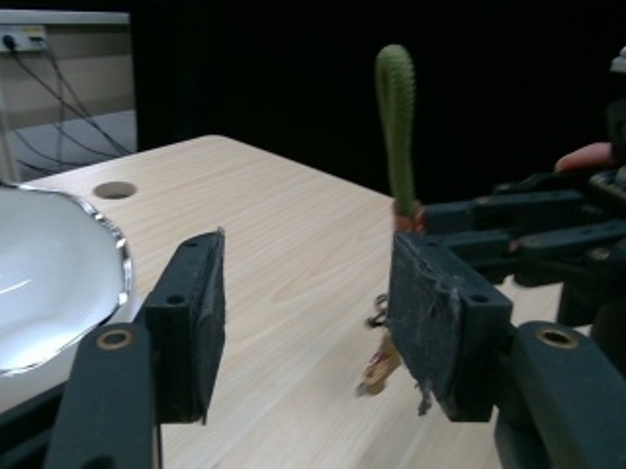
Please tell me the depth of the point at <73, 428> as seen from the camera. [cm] 4.9 centimetres
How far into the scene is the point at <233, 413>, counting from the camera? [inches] 10.1 inches
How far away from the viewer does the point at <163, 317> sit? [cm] 7.1 centimetres
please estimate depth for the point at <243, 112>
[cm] 136.1 centimetres
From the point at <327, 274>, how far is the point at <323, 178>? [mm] 228 millimetres
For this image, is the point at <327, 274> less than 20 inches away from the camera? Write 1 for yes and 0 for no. 1
